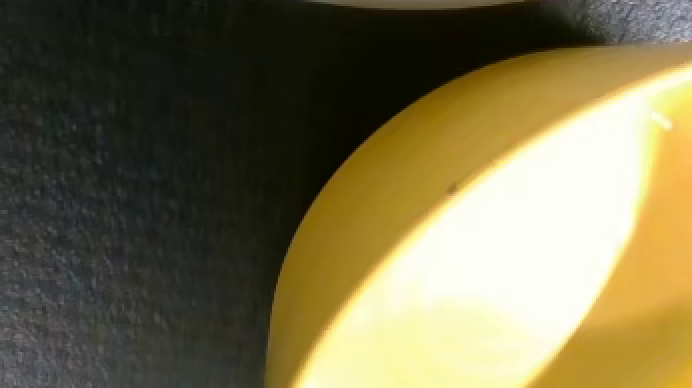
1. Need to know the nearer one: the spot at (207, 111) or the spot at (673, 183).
spot at (207, 111)
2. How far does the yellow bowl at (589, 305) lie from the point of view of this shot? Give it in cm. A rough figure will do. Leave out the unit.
14
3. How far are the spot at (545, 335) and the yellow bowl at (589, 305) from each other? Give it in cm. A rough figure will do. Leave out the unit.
1
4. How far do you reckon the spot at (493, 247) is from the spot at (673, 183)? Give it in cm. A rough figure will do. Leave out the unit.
4
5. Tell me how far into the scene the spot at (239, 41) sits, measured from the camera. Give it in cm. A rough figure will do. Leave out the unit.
10
